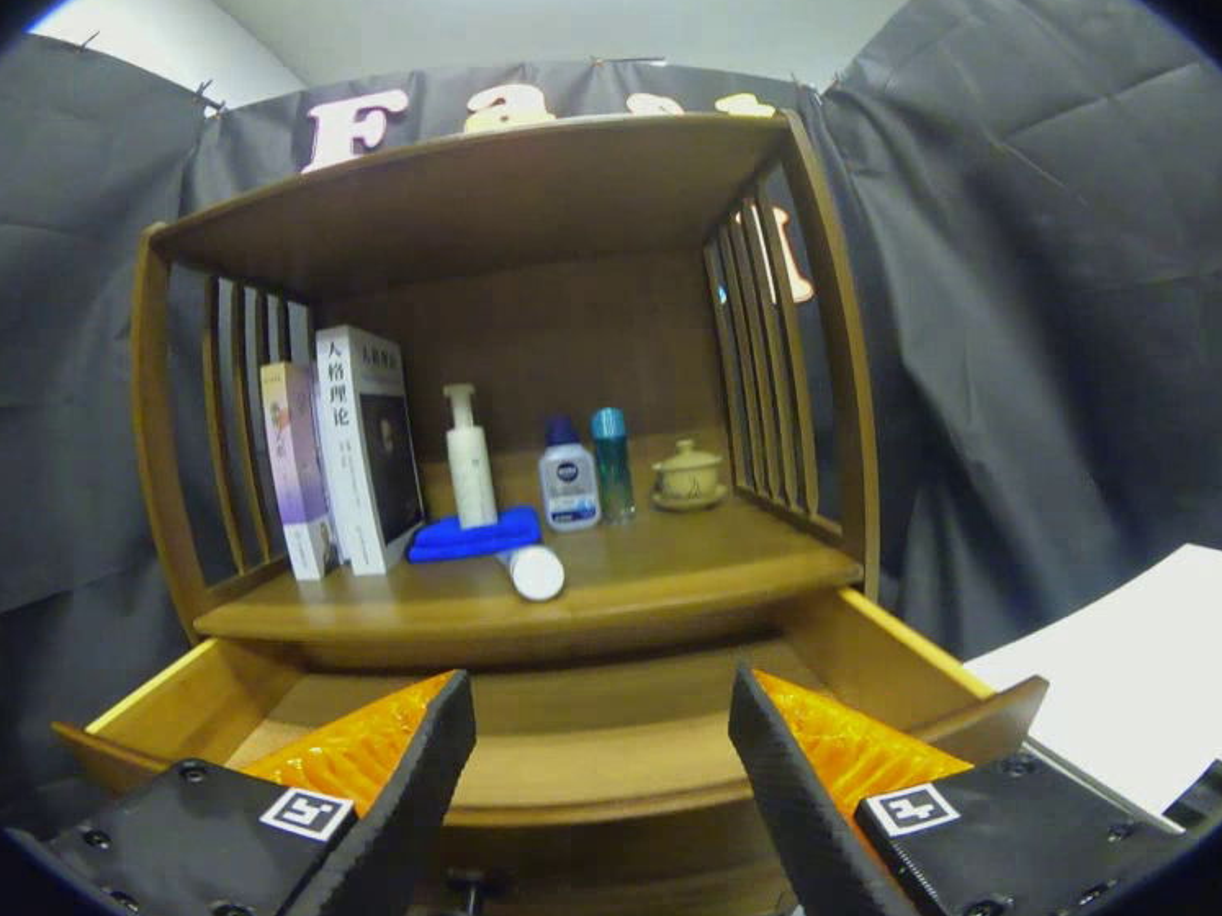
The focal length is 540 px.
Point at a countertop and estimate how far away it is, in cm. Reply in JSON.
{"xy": [679, 578], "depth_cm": 38.7}
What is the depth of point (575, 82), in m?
1.047
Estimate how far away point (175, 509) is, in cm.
33.1
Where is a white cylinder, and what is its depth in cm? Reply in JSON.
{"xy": [535, 573], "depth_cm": 35.9}
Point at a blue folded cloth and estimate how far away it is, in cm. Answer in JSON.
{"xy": [475, 534], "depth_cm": 50.9}
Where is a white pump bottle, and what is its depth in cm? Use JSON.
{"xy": [468, 458], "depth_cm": 56.2}
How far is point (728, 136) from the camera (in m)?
0.340
